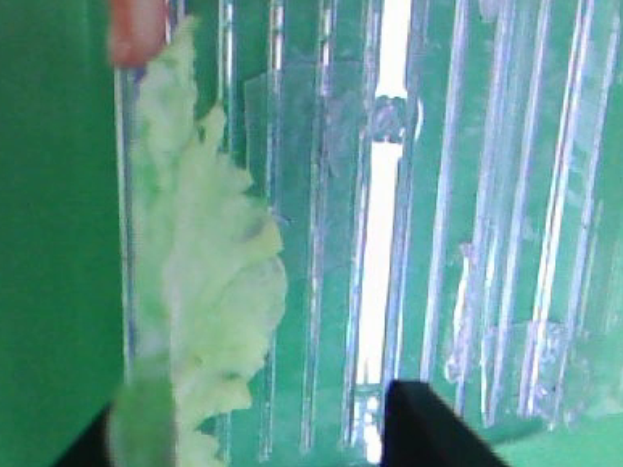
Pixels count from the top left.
Measured from the camera, the spot at pixel (288, 416) is 199 mm away.
Behind the spot at pixel (119, 226), at a greater camera distance, sits the spot at pixel (604, 49), by 32 mm.
The spot at pixel (290, 376) sits 195 mm from the camera.
In this image, the depth of the spot at pixel (424, 166) is roughly 192 mm.
The distance from the camera to the spot at pixel (515, 136) is 199 mm.
The distance separating the spot at pixel (119, 226) and the spot at pixel (371, 174) is roughly 59 mm.
